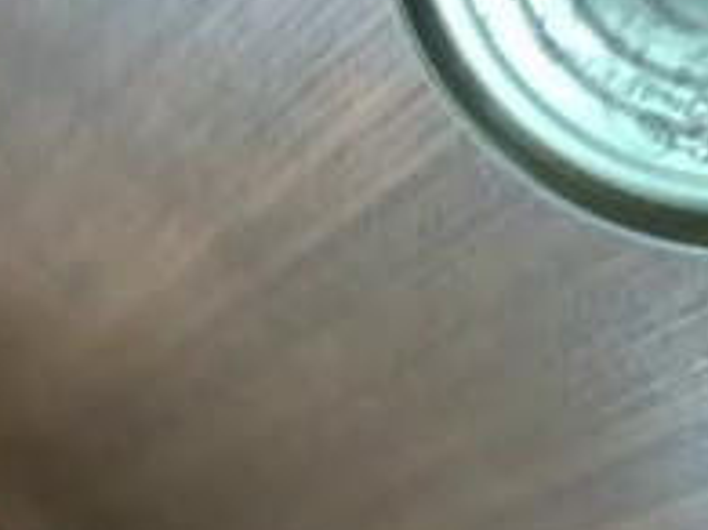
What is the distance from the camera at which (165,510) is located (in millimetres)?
289

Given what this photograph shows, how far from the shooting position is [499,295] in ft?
0.663

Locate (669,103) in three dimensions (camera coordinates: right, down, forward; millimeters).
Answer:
(36, -18, 132)

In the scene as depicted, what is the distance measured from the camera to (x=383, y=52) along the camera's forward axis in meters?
0.183

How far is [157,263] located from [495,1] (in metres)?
0.119

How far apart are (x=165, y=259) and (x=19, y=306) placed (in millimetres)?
48

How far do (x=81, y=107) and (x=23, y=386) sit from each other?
0.089m

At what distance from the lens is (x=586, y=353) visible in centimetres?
20.2

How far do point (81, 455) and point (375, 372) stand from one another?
96 mm

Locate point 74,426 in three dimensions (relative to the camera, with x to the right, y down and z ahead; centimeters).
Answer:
(-6.4, 3.8, 28.3)

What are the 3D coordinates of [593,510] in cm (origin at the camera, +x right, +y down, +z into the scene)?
(4.7, 4.7, 22.4)

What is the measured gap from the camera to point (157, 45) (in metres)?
0.202

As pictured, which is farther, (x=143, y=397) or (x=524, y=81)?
(x=143, y=397)

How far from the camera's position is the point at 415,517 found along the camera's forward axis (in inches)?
9.77

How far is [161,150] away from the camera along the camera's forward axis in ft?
0.709

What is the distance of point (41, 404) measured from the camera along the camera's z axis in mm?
284

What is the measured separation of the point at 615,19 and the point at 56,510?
0.749 ft

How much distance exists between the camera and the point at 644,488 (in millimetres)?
215

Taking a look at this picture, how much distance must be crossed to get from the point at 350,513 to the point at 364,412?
0.034 m
